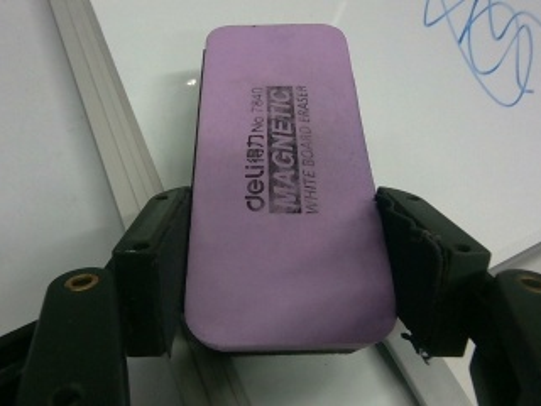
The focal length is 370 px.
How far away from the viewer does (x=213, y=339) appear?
0.079 metres

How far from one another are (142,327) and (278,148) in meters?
0.055

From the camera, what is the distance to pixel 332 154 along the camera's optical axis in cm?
9.9

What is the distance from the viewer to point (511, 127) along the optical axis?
7.60 inches

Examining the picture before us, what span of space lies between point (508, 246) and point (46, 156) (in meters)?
0.191

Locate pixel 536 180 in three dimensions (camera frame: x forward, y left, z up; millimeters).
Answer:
(180, -126, 11)

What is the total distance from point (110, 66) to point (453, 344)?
15.6 cm

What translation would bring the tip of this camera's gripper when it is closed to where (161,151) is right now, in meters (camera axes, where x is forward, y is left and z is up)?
(0.026, 0.045, 0.028)

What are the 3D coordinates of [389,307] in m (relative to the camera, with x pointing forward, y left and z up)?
(0.084, -0.027, -0.023)

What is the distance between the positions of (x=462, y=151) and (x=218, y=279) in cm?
14.4

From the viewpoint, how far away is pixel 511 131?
192mm

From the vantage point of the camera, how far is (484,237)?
0.519 ft

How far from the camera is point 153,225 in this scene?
0.250 feet

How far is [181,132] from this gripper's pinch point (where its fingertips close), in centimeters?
6.2

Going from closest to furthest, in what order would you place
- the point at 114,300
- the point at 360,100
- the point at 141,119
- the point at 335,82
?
1. the point at 114,300
2. the point at 335,82
3. the point at 141,119
4. the point at 360,100

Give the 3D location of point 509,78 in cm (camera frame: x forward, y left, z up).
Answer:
(21.1, -13.3, 6.9)

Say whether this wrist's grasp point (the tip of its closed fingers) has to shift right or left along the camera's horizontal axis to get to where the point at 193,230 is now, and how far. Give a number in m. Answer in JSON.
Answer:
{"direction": "left", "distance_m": 0.021}

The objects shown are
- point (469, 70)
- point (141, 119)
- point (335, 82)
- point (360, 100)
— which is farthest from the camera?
point (469, 70)

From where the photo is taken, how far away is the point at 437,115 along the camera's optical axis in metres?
0.185

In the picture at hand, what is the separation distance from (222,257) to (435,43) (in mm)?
193

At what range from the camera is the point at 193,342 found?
112mm

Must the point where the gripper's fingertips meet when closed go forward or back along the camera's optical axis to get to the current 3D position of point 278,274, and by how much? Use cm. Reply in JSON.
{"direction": "back", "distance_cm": 2.9}

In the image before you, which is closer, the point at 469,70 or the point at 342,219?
the point at 342,219

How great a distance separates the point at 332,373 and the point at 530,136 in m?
0.161

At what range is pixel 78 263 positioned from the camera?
0.398 ft

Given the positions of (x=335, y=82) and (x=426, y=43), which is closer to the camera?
(x=335, y=82)

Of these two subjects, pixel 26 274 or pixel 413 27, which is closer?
pixel 26 274
